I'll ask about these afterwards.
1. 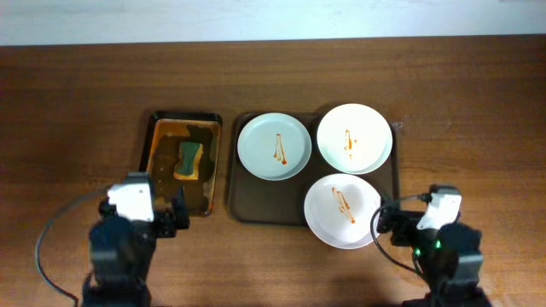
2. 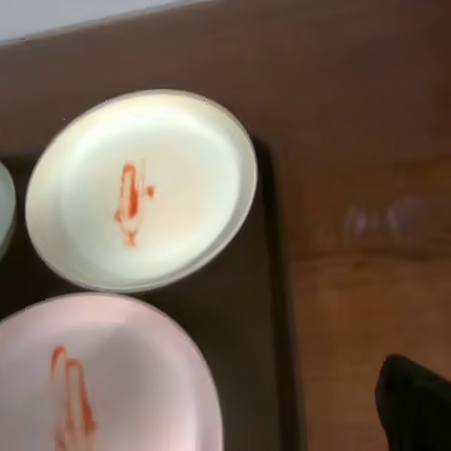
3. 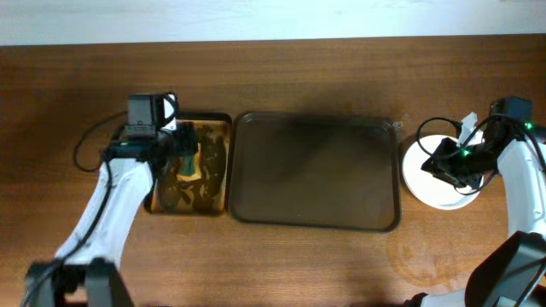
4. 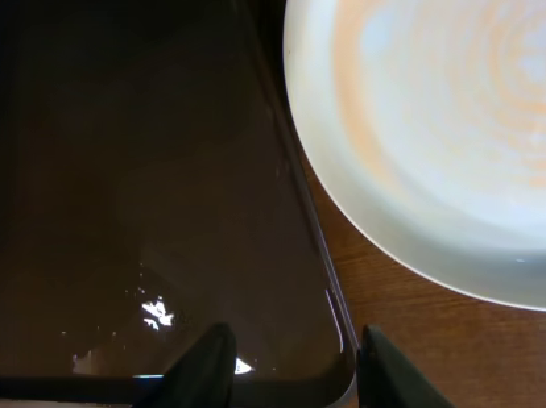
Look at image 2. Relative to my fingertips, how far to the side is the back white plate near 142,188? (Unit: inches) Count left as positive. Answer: +1.4
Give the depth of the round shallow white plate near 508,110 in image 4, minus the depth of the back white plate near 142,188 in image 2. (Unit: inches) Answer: -7.3
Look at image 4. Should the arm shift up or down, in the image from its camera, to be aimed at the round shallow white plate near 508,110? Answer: up
